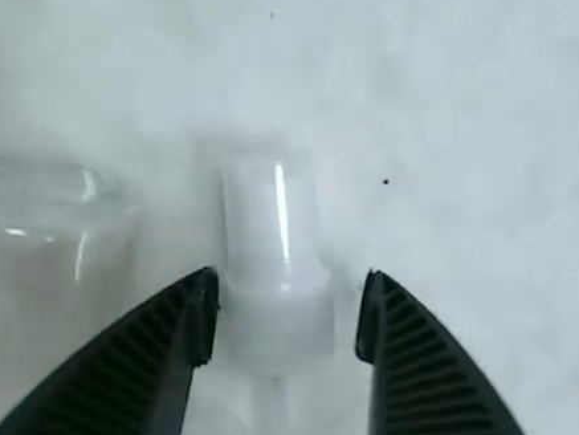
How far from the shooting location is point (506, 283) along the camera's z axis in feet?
0.47

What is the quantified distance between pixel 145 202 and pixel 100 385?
0.05m

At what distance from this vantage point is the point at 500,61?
13.1 centimetres

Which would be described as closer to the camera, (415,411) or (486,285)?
(415,411)

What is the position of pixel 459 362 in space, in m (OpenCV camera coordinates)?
(0.030, 0.025, 0.106)

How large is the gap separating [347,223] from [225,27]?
2.05 inches

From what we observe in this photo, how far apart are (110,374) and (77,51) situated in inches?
2.88

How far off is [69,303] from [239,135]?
0.06 metres

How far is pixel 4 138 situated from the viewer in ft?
0.45

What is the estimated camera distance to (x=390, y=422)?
93mm

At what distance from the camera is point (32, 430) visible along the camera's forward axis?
88mm

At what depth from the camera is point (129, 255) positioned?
0.468 ft

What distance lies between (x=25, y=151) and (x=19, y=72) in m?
0.02

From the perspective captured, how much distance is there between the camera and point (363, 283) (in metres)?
0.14

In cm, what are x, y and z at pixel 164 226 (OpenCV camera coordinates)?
(-3.0, 0.2, 14.1)

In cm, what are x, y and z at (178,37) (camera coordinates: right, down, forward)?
(-2.5, -4.0, 13.2)

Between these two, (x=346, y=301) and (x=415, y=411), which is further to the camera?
(x=346, y=301)

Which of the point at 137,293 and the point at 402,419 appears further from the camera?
the point at 137,293

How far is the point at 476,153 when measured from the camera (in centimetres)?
13.5

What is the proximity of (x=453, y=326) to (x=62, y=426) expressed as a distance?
93mm

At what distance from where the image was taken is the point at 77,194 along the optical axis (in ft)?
0.46
